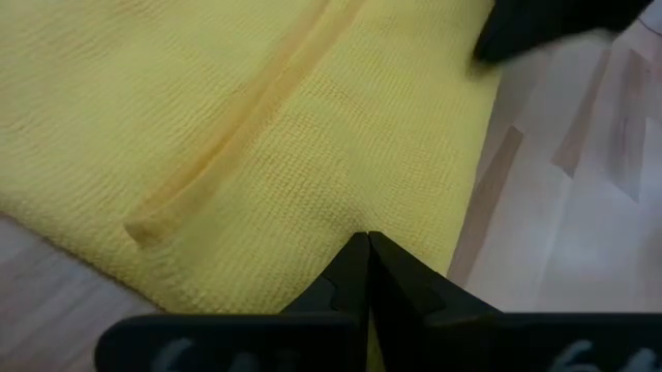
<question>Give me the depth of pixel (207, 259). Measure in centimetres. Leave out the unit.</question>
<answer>8.8</answer>
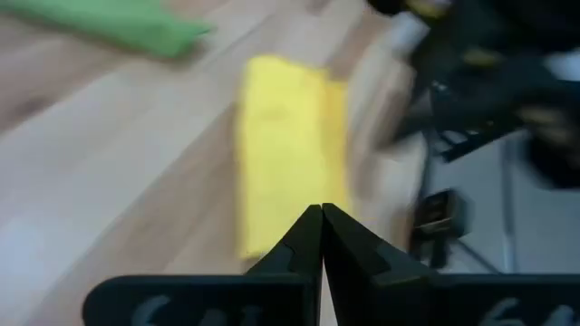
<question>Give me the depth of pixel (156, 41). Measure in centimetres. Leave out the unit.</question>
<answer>27.0</answer>
